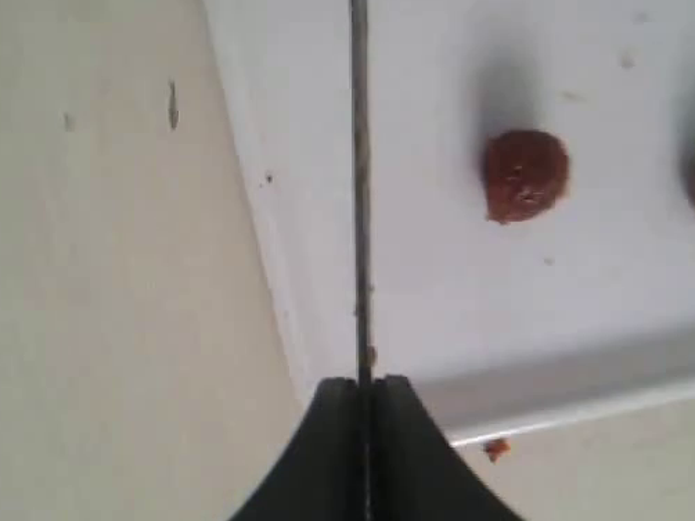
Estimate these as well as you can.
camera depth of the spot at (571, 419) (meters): 0.222
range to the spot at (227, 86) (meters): 0.200
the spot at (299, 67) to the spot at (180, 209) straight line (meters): 0.058
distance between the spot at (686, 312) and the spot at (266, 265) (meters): 0.134
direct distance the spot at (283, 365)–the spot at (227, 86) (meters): 0.089
